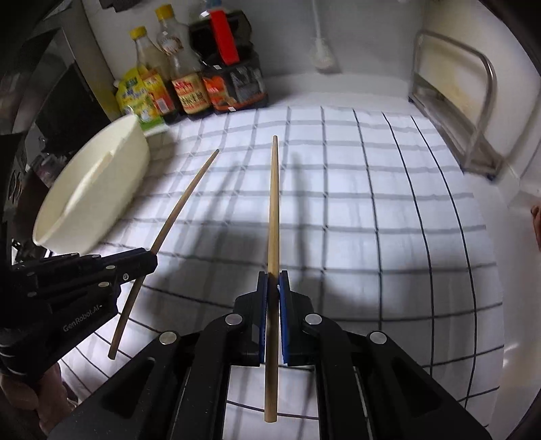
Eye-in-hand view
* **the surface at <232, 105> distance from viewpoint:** 29.0 centimeters
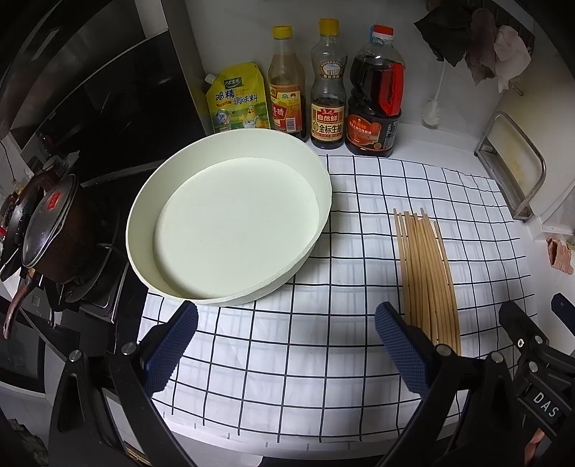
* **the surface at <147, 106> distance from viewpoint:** 31.3 centimeters
